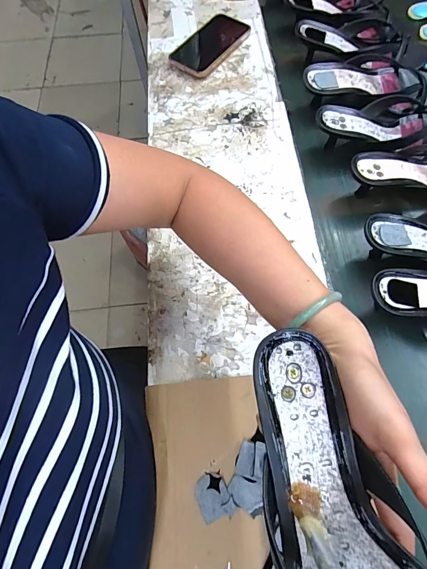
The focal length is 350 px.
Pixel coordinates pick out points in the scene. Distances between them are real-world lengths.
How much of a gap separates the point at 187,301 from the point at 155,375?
0.096 meters

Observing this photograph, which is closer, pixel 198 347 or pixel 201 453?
pixel 201 453

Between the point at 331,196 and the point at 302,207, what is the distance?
0.074 m

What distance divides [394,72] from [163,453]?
2.320 feet

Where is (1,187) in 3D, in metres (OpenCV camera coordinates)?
(-0.109, -0.051, 0.183)

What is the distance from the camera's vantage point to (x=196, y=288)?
17.85 inches

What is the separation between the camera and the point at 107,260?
137.3cm

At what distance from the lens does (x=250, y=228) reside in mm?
296

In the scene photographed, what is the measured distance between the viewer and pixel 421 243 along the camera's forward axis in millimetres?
432

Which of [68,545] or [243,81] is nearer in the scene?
[68,545]

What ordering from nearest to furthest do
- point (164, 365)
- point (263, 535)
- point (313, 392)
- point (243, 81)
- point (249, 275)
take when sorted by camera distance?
1. point (313, 392)
2. point (249, 275)
3. point (263, 535)
4. point (164, 365)
5. point (243, 81)

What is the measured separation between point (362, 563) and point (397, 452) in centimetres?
8.0

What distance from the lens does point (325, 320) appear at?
0.857 feet

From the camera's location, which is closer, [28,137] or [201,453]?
[28,137]

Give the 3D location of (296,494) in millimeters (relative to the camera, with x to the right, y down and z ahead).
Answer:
(54, 132, 231)

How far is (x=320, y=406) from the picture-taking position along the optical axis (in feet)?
0.781

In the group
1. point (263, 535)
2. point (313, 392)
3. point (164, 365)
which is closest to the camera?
point (313, 392)

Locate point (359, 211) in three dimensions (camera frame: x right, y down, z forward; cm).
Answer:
(22.3, -11.2, 50.9)

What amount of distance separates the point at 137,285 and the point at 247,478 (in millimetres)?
978

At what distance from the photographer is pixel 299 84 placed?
598 mm

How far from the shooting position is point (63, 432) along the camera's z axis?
0.667ft

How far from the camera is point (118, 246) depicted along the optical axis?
1.298 meters

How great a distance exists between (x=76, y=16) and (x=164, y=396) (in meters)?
2.396
